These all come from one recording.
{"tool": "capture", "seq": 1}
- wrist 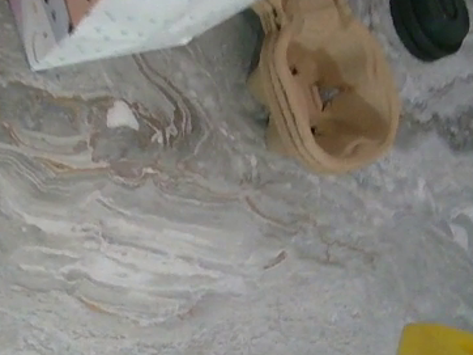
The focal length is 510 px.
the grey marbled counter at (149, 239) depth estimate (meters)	0.309
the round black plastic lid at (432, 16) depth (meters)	0.485
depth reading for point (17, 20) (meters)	0.272
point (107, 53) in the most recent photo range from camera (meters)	0.270
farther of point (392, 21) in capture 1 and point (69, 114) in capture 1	point (392, 21) in capture 1
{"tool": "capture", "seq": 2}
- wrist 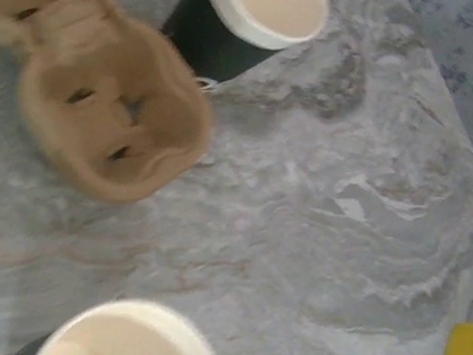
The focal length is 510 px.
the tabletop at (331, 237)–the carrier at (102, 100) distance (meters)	0.222
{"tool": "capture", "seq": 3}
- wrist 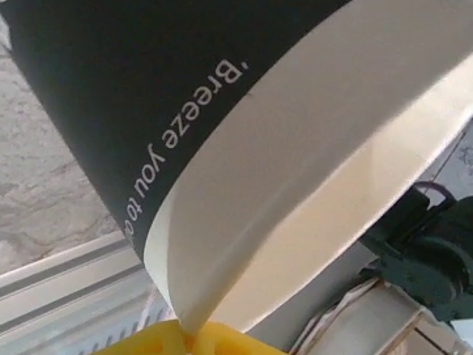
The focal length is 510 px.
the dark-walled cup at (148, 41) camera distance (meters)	0.084
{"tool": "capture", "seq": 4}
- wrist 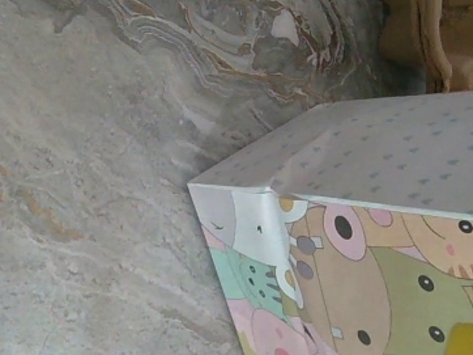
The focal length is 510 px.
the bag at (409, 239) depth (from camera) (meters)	0.164
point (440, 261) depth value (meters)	0.159
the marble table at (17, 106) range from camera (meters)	0.200
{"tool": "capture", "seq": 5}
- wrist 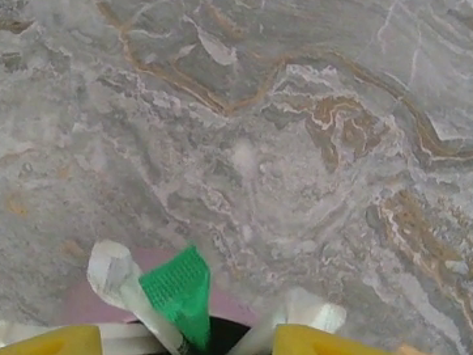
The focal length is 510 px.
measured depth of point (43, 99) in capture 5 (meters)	0.298
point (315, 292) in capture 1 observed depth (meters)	0.388
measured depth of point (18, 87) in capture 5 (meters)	0.295
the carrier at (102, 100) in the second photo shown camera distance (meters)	0.332
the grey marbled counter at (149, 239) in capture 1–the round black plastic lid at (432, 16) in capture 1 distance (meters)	0.344
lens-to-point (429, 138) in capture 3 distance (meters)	0.122
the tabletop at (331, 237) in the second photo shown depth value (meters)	0.440
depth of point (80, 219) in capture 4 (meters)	0.220
